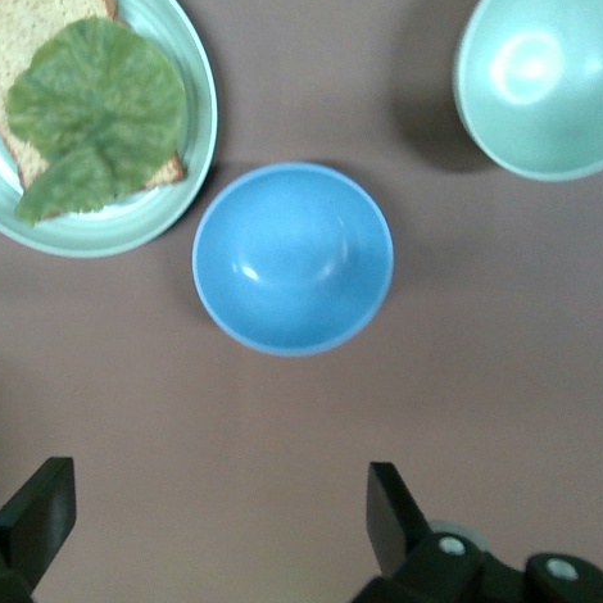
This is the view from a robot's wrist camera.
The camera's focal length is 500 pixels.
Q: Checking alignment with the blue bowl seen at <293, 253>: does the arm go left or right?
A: right
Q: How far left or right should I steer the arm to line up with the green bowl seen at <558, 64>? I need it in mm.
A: right 213
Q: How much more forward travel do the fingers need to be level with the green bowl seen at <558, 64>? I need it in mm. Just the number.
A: 182
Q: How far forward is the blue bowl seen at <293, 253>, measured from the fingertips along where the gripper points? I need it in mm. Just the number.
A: 222
